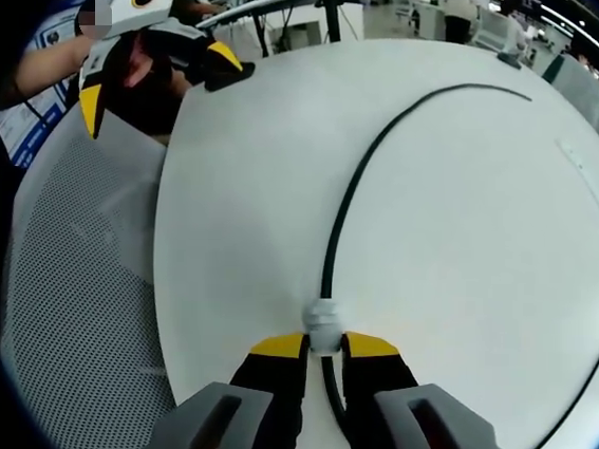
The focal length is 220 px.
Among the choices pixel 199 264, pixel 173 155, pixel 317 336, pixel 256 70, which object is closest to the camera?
pixel 317 336

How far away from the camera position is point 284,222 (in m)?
0.167

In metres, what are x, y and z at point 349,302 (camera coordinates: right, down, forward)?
(0.030, 0.048, 0.129)

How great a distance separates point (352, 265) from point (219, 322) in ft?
0.325

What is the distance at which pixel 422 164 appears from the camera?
171mm

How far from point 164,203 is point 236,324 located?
0.506 ft

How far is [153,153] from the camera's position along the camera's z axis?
0.255 m

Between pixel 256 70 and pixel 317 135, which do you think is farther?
pixel 256 70

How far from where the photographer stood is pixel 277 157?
204 millimetres

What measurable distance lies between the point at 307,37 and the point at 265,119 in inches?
87.33

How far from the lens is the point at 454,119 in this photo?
0.645ft

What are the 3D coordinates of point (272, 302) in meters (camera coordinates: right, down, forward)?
(-0.018, 0.051, 0.138)

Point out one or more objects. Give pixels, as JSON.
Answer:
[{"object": "white cable gland", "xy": [325, 322]}, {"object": "black cable", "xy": [338, 218]}]

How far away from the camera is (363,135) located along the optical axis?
200 millimetres

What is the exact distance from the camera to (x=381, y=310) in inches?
4.83

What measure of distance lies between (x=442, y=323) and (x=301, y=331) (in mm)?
89

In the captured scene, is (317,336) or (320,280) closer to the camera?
(317,336)

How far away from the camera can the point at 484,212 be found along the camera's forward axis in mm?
137
